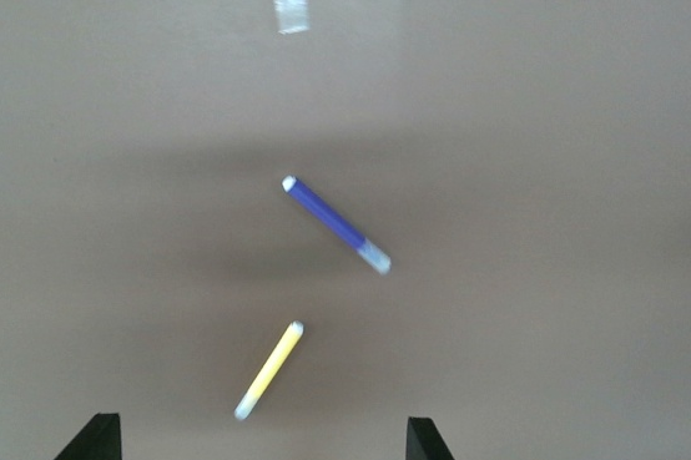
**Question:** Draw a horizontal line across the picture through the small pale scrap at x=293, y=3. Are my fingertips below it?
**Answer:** Yes

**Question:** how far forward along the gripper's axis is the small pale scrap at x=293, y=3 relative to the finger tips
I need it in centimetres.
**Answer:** Around 25.9 cm

